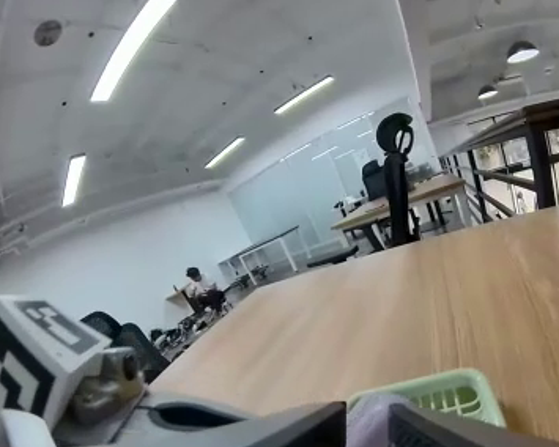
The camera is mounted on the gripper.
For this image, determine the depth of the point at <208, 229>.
about 6.28m
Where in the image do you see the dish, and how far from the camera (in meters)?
<452, 398>, 0.11m
